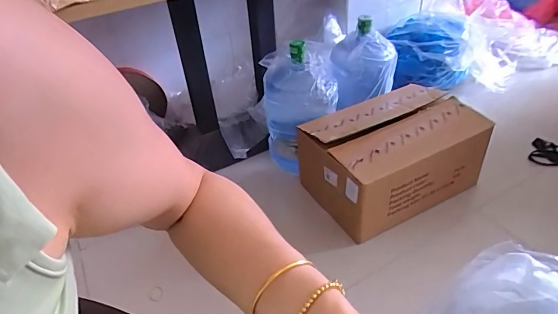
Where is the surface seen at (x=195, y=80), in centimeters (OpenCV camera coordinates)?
(-32.9, -29.9, 148.1)

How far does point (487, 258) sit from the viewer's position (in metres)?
0.429

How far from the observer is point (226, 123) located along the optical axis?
170.9 cm

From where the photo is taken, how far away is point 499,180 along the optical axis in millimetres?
1386

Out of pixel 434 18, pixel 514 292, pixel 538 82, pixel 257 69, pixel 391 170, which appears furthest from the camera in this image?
pixel 538 82

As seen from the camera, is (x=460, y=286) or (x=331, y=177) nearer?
(x=460, y=286)

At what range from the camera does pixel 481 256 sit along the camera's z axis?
0.433 meters

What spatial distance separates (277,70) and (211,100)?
0.329 metres

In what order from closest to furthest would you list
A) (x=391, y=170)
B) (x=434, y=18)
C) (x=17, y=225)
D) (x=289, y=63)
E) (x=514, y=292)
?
(x=17, y=225) → (x=514, y=292) → (x=391, y=170) → (x=289, y=63) → (x=434, y=18)

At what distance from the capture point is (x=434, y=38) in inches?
67.50

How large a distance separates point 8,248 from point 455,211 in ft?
4.595

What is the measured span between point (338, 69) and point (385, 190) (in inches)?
23.36

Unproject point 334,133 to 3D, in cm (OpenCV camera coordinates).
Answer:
(18.1, -7.7, 122.5)

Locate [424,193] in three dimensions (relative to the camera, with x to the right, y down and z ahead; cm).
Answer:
(46.5, 11.8, 120.9)

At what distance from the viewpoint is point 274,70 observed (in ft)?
4.524

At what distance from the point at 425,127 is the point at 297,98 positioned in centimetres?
42.4

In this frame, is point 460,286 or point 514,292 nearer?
point 514,292

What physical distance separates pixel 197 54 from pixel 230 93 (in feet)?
1.062

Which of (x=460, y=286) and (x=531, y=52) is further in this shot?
(x=531, y=52)

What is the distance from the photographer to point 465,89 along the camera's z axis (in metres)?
1.895

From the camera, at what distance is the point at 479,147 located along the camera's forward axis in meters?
1.202

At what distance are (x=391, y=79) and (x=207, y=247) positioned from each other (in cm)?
136.8

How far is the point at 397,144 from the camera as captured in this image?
45.68 inches
